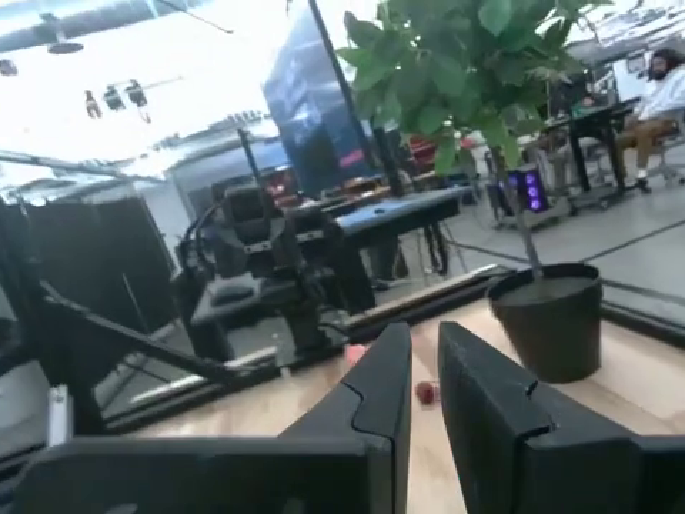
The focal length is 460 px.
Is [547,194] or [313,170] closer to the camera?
[313,170]

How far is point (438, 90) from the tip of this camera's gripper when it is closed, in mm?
317

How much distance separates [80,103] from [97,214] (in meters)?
1.14

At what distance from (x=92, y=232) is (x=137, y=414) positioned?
3.42 m

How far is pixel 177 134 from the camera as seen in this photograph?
4444mm

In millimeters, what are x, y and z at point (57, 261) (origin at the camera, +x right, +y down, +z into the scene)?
(-1983, 35, 3386)

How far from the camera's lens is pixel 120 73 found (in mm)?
4229

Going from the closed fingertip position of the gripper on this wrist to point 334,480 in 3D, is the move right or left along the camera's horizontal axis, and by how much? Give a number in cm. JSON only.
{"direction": "left", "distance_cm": 2.0}

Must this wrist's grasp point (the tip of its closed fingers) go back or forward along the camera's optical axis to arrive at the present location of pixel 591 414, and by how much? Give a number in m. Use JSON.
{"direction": "back", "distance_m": 0.049}

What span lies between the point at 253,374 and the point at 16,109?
14.527 ft

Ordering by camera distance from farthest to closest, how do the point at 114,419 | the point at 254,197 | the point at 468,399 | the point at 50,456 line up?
the point at 114,419
the point at 254,197
the point at 468,399
the point at 50,456

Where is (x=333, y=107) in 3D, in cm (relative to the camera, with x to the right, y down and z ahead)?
(-2.0, -35.6, 111.1)

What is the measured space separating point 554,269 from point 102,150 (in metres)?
4.63

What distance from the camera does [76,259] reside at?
3.51m

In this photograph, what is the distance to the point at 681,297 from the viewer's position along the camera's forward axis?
89.10 inches

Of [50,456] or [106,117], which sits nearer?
[50,456]

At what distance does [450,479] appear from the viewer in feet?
1.27

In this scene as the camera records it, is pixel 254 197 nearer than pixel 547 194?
Yes

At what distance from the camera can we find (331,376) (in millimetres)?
681

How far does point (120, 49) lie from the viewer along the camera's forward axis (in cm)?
418.7

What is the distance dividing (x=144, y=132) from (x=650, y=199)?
15.688 ft

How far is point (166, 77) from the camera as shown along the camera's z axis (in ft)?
14.13

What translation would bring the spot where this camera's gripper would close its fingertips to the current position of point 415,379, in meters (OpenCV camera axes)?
(0.075, 0.137, 0.477)

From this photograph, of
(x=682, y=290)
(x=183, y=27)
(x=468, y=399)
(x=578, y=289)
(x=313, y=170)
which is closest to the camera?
(x=468, y=399)

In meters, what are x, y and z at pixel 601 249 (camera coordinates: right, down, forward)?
(1.941, -0.059, 3.310)

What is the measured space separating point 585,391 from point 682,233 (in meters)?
3.45

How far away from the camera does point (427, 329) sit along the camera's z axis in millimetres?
734
